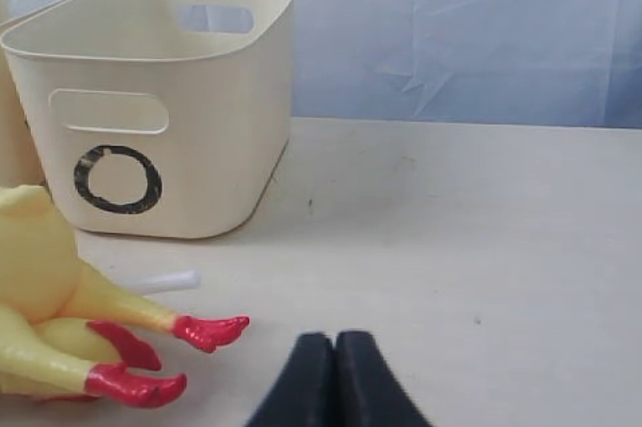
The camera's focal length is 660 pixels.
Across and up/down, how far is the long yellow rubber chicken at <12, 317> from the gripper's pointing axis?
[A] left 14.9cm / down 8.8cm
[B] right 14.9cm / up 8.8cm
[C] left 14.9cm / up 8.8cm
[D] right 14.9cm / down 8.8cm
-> A
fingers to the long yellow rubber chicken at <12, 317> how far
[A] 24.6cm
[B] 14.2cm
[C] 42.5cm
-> A
